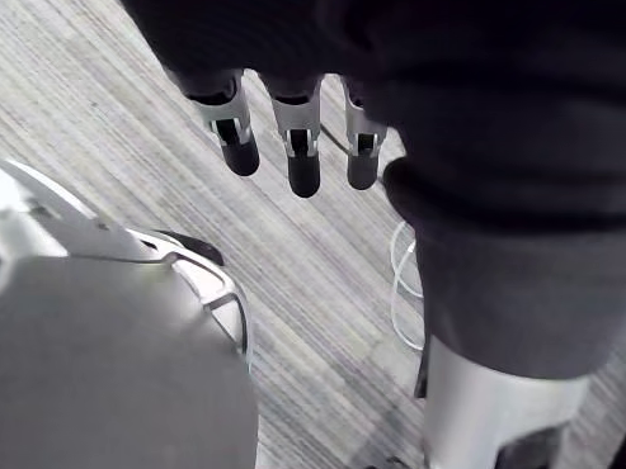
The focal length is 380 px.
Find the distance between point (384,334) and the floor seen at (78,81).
A straight line from point (384,334) to the floor seen at (78,81) would be 57.6 cm long.
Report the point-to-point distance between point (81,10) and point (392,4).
In the real scene, point (81,10) and point (392,4) are separated by 68.1 cm, point to point.
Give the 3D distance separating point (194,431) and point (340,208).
Going straight from point (194,431) to point (340,208) covers 50.1 cm.
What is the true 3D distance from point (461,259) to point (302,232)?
Straight-line distance, point (461,259) to point (302,232): 55.2 cm.
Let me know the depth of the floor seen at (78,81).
Seen from the camera, the floor seen at (78,81) lies at a depth of 56.3 cm.
